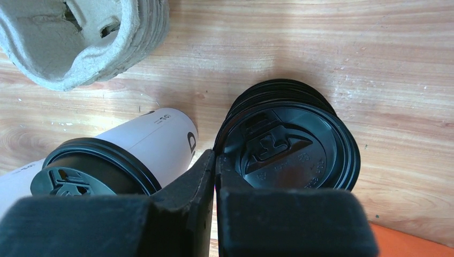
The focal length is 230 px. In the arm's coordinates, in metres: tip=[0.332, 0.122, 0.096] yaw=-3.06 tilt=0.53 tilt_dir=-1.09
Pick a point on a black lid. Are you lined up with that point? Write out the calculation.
Black lid: pixel (286, 138)
Where the gripper would land: (238, 115)
Error right in the picture ≈ 0.045 m
Error up in the picture ≈ 0.004 m
Picture right, in the arm's axes = (cos(yaw), sin(yaw)) = (cos(-3.06), sin(-3.06)) = (-0.997, -0.082)
Picture up, in the arm's axes = (-sin(yaw), cos(yaw)) = (0.082, -0.997)
Move = error right × picture right + error up × picture up = 0.045 × (-0.997, -0.082) + 0.004 × (0.082, -0.997) = (-0.045, -0.008) m
Goal = tip + move = (0.332, 0.122) + (-0.045, -0.008) = (0.287, 0.114) m
Length of the move = √((-0.045)² + (-0.008)²) = 0.046 m
Lined up (within 0.02 m)? 0.046 ≥ 0.02, so no
